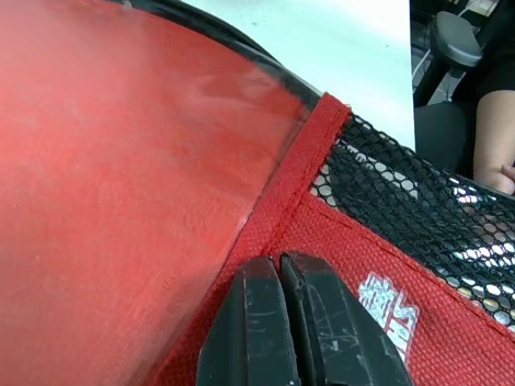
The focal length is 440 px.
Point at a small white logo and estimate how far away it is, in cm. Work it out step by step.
Position in the image: (389, 311)
Edge pixels: (367, 275), (411, 336)
Size in pixels = √((411 − 367)² + (336 − 275)²) = 75 px
Physical size ≈ 1.8 cm
Depth = focal length × physical size ÷ size in pixels = 440 × 1.8 ÷ 75 = 10.6 cm
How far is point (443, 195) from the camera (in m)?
0.132
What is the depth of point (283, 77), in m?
0.152
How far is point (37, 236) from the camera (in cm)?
10.2
